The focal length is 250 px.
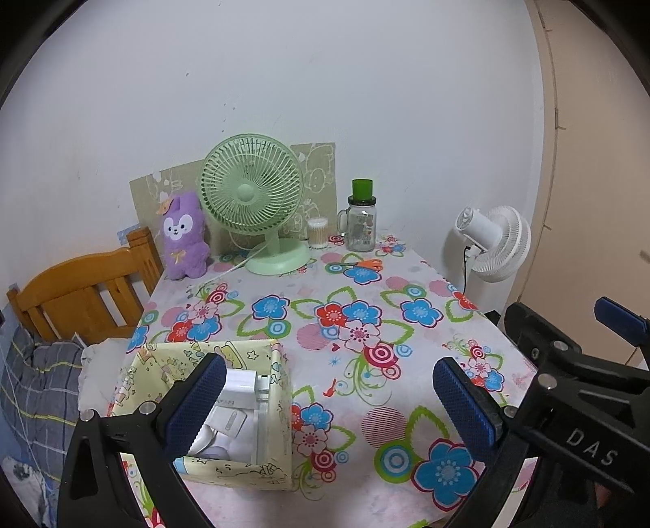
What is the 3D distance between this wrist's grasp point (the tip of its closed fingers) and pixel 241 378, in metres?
0.142

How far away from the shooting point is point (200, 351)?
0.884ft

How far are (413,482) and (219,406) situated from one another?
0.237 m

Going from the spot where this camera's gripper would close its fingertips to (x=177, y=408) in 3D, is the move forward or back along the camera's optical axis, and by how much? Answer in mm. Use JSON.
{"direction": "back", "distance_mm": 64}

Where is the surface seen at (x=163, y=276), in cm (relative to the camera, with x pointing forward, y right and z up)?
(60.5, -47.2, 2.2)

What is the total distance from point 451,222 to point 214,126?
2.829 feet

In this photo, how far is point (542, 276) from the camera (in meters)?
0.934

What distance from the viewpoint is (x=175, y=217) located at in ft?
1.766

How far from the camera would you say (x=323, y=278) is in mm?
556

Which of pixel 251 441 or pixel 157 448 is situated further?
pixel 251 441

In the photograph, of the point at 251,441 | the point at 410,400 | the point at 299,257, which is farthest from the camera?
the point at 299,257

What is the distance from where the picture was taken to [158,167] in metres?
0.505

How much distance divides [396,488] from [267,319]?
0.351 m

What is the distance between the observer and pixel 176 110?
0.439 metres

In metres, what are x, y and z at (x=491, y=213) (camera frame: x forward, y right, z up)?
(0.755, 0.605, 0.262)

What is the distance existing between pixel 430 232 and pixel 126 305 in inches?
43.51

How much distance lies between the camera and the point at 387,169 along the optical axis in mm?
691

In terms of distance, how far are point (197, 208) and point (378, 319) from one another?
51.1cm

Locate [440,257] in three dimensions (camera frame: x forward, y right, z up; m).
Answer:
(0.933, 0.457, 0.109)

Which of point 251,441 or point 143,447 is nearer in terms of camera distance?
point 143,447

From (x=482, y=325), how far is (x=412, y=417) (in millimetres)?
240

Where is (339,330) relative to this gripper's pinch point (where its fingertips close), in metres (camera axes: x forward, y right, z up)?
(0.288, 0.021, -0.044)

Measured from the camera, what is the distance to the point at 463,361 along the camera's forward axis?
340 mm

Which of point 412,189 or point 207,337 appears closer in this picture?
point 207,337

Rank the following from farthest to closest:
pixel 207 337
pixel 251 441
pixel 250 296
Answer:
pixel 250 296, pixel 207 337, pixel 251 441

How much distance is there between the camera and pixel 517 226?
2.064 feet

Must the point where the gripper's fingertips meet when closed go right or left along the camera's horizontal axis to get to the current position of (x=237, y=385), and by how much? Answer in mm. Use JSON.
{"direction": "left", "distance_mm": 89}
